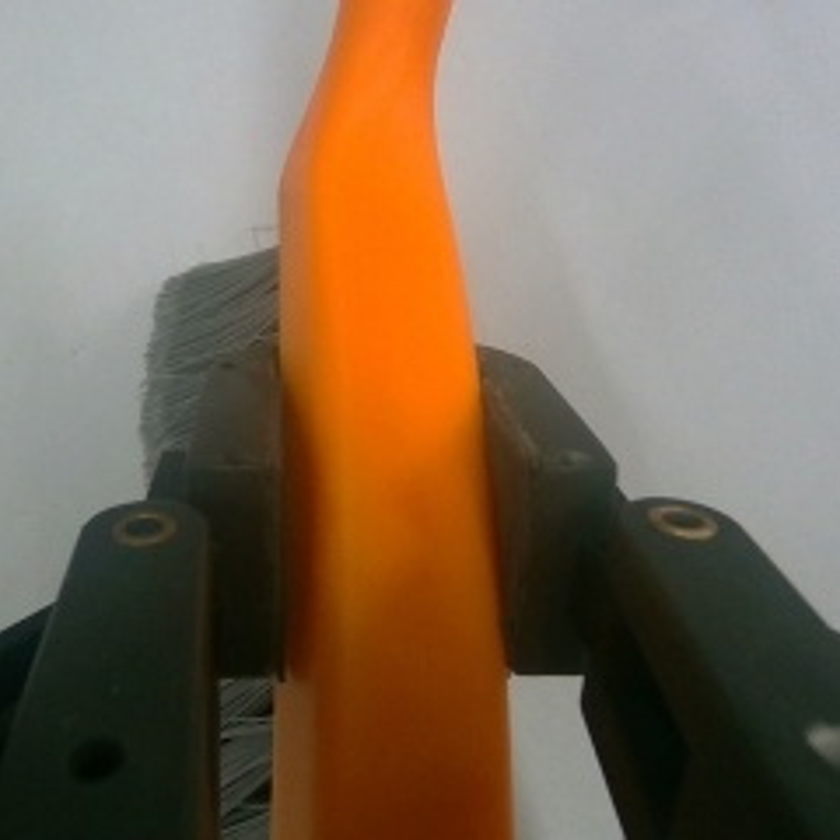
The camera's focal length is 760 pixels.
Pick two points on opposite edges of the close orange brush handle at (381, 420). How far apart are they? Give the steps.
True size ≈ 2.2 cm
Edge pixels: (288, 420), (481, 420)
Size in pixels = 481 - 288 = 193 px
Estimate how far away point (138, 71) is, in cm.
18.4
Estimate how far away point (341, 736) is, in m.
0.07
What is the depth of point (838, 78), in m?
0.18
